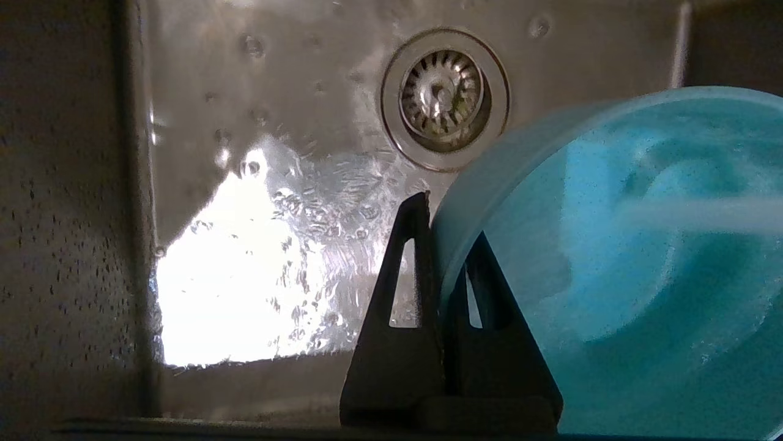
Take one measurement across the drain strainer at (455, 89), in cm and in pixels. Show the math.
True size ≈ 11.0 cm
Endpoints: (392, 138), (495, 59)
Size in the image = √((495 - 392)² + (138 - 59)²) = 130 px
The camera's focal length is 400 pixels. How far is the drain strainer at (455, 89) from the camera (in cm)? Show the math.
Distance from the camera = focal length · true size / size in the image = 400 · 11.0 / 130 = 33.8 cm
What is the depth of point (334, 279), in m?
0.332
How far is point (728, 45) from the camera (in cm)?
33.1
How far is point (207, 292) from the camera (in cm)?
30.3
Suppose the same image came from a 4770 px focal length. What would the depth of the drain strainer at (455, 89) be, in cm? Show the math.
Distance from the camera = focal length · true size / size in the image = 4770 · 11.0 / 130 = 403.6 cm
